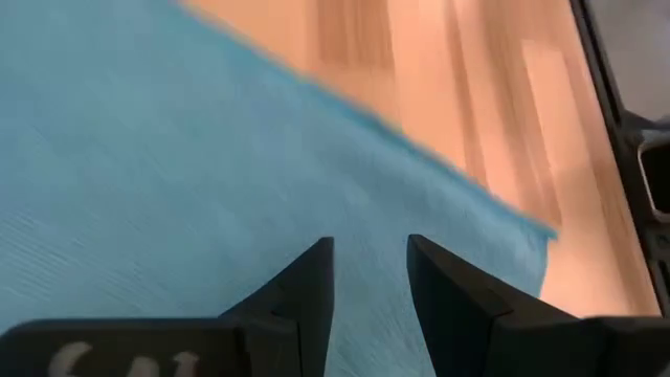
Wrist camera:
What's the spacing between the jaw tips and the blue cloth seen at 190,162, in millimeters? 90
